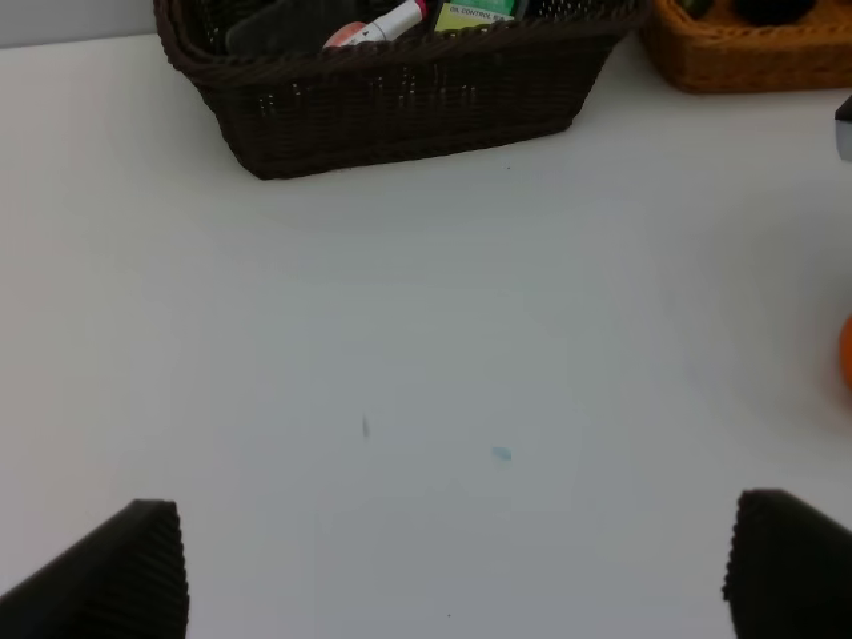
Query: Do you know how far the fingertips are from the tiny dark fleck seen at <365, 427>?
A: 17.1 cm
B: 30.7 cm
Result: B
